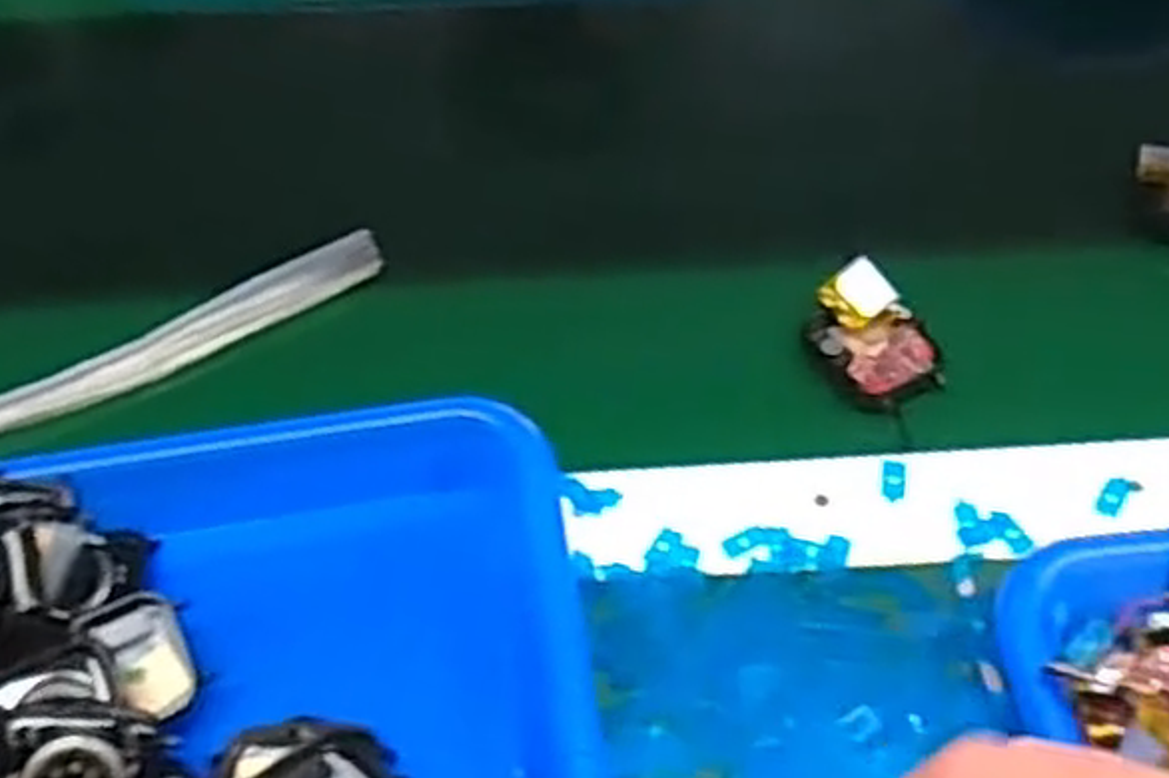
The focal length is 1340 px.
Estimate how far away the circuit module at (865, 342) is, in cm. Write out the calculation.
Endpoints: (830, 274), (919, 395)
True size ≈ 5.3 cm
Size in pixels = sqrt((919 - 830)^2 + (395 - 274)^2) = 150 px
Distance = focal length * true size / size in pixels = 1340 * 5.3 / 150 = 47.3 cm
